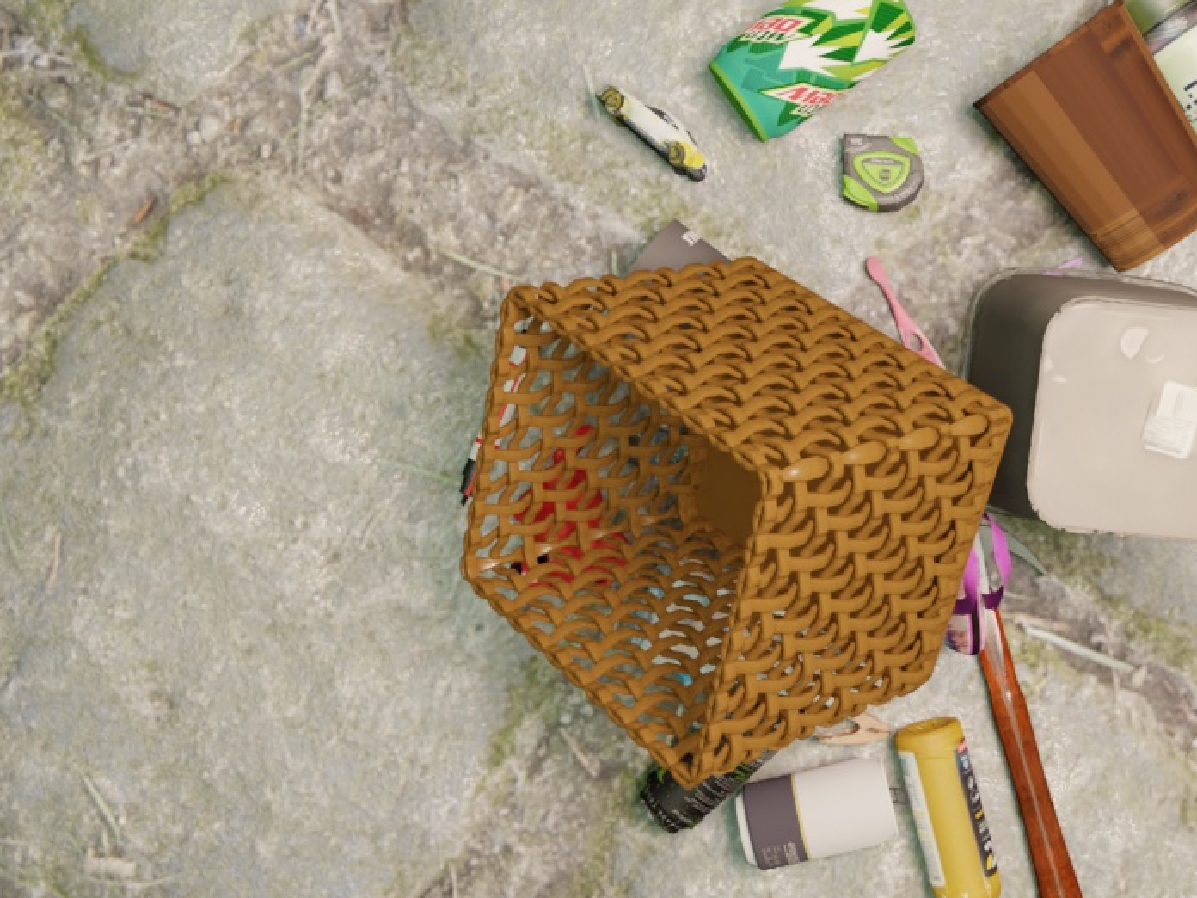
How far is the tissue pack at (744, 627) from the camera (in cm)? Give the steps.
Endpoints: (626, 597), (888, 597)
Real size ≈ 19.4 cm
Apparent size = 888 - 626 = 262 px
Focal length ≈ 1580 px
Distance = focal length * real size / apparent size = 1580 * 19.4 / 262 = 117.0 cm
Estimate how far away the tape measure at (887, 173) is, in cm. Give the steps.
Endpoints: (840, 173), (923, 173)
Real size ≈ 6.4 cm
Apparent size = 923 - 840 = 83 px
Distance = focal length * real size / apparent size = 1580 * 6.4 / 83 = 121.8 cm
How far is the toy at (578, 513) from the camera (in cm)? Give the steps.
Endpoints: (566, 447), (566, 598)
Real size ≈ 11.6 cm
Apparent size = 598 - 447 = 151 px
Distance = focal length * real size / apparent size = 1580 * 11.6 / 151 = 121.4 cm
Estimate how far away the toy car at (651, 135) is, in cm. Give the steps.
Endpoints: (605, 87), (707, 173)
Real size ≈ 10.3 cm
Apparent size = sqrt((707 - 605)^2 + (173 - 87)^2) = 133 px
Distance = focal length * real size / apparent size = 1580 * 10.3 / 133 = 122.4 cm
